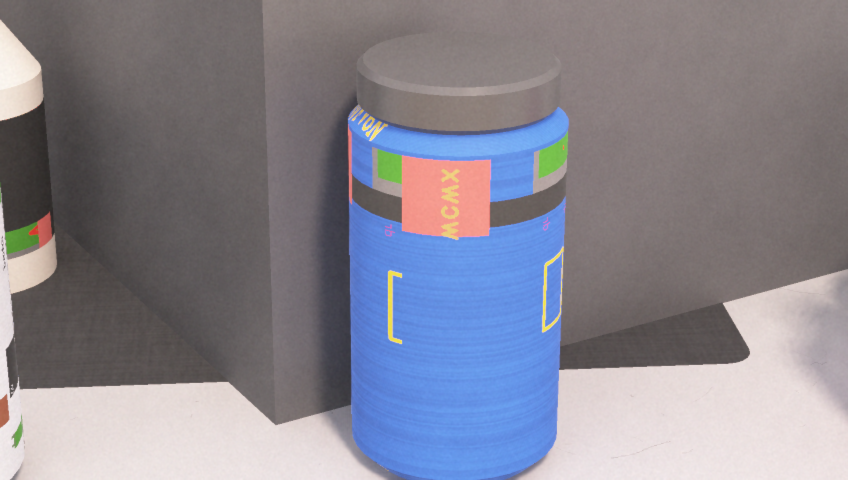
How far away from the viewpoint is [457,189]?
0.536 m

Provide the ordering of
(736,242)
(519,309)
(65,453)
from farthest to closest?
(736,242) → (65,453) → (519,309)

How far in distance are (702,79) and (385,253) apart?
17.8 cm

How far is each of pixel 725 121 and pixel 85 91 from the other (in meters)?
0.257

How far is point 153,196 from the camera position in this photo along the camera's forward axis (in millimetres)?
680

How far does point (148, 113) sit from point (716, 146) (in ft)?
0.713

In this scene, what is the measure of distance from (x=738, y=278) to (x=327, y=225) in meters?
0.196

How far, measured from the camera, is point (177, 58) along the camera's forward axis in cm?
63.2

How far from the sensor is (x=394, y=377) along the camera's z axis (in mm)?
567

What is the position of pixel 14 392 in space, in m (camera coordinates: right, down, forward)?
(-0.132, 0.049, 0.573)

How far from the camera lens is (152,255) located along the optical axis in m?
0.694

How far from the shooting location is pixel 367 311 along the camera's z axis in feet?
1.863

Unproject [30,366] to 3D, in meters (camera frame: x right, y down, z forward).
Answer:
(-0.146, 0.047, 0.661)

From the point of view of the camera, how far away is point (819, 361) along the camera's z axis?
66.9 centimetres

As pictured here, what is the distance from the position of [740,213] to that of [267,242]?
8.23 inches

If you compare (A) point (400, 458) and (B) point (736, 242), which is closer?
(A) point (400, 458)

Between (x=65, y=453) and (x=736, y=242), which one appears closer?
(x=65, y=453)

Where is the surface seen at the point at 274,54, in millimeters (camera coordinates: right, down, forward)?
(-48, -60, 571)

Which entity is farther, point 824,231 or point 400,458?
point 824,231

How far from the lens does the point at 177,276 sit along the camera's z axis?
0.675 metres

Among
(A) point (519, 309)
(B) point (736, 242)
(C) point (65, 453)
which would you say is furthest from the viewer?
(B) point (736, 242)

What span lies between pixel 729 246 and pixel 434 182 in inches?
8.27

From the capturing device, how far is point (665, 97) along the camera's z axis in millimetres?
664
